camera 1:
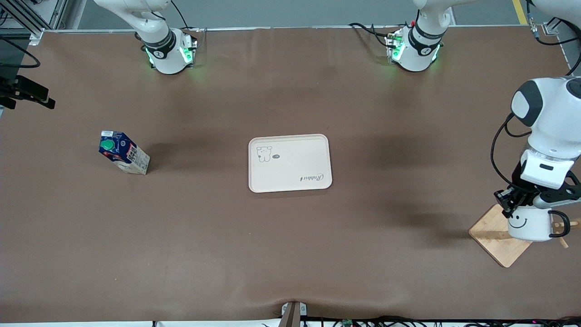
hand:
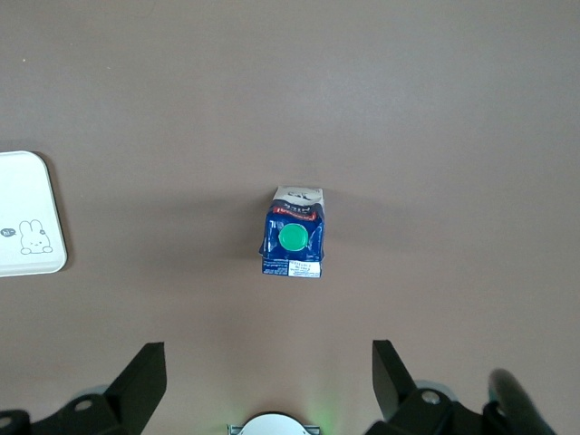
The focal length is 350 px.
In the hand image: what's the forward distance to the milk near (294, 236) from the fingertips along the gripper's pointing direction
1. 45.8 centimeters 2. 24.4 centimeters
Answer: 2.
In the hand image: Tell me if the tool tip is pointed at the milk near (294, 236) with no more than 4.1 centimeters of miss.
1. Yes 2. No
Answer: 1.
